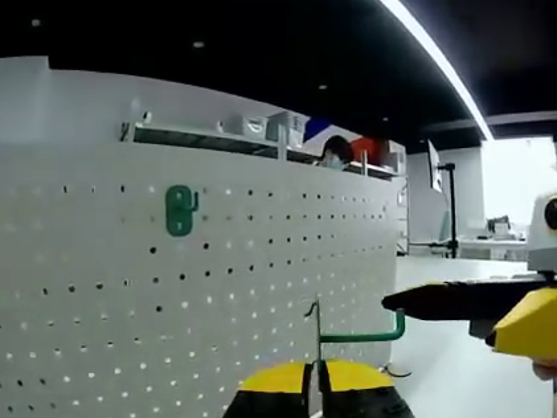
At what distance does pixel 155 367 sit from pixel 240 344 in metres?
0.096

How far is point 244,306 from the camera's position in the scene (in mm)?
277

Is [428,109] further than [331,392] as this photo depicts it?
Yes

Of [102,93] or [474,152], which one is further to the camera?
[474,152]

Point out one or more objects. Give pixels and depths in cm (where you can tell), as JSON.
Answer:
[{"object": "small green bracket", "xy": [183, 210], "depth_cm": 24.1}, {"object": "green hook", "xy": [363, 334]}, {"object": "white pegboard", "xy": [82, 306], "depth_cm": 17.7}]

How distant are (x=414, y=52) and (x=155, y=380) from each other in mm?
3391

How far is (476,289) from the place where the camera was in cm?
15.2

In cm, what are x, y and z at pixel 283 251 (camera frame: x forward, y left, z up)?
(31.4, -0.6, -4.8)

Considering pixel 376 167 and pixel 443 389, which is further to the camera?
pixel 376 167

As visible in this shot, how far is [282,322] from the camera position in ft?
1.010

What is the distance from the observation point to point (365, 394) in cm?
6.7

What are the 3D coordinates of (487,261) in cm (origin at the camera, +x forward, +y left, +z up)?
(145.8, -138.1, -32.7)

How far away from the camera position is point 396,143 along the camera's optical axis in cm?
479.7

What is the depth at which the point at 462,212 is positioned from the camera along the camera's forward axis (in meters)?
4.464

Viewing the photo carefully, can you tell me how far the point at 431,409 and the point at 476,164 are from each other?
5.543 m

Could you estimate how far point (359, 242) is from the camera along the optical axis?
16.12 inches

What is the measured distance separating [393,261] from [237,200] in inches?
13.52

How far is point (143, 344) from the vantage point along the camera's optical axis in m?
0.206
